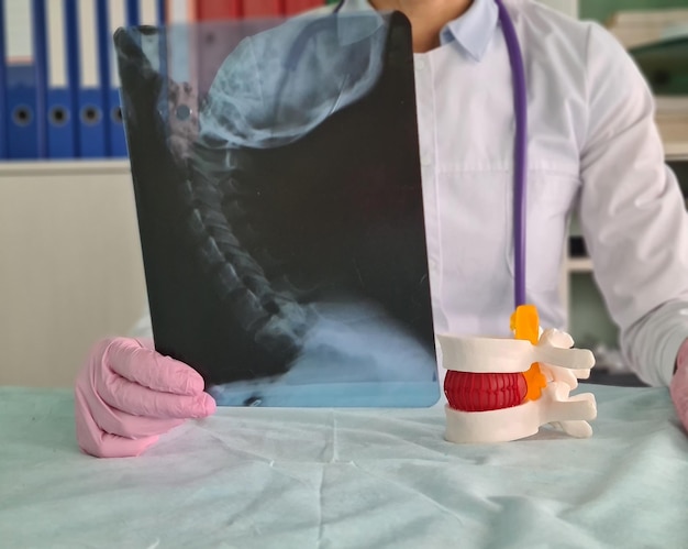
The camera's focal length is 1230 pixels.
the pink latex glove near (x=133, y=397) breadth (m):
0.084
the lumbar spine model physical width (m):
0.090
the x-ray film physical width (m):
0.181
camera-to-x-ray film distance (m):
0.788
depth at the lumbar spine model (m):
0.761
